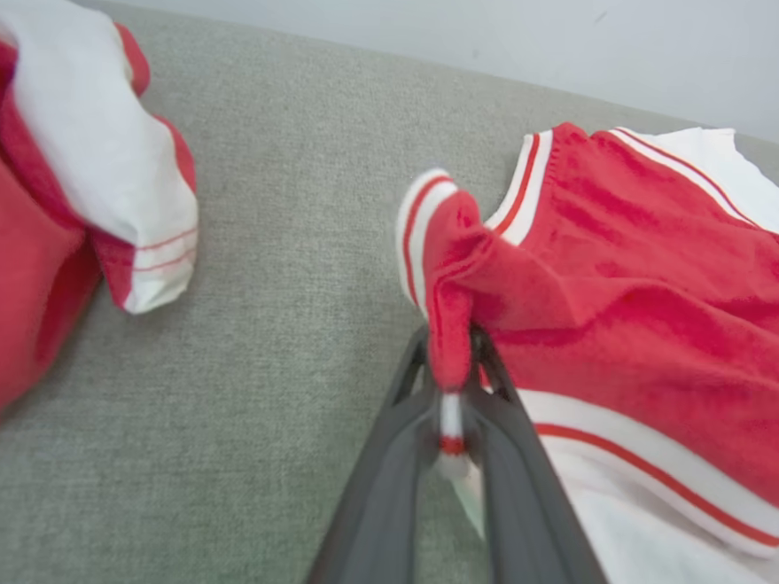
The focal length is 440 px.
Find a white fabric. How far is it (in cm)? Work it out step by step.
Position in the image: (107, 148)
Opposite edges: (38, 147), (133, 91)
Size in the image = √((133 - 38)² + (147 - 91)²) = 110 px
True size ≈ 2.4 cm
Depth = focal length · true size / size in the image = 440 · 2.4 / 110 = 9.6 cm
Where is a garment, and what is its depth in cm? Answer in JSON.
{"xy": [742, 420], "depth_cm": 14.2}
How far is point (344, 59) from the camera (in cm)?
24.9
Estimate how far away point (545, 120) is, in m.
0.261
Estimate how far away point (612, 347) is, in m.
0.145
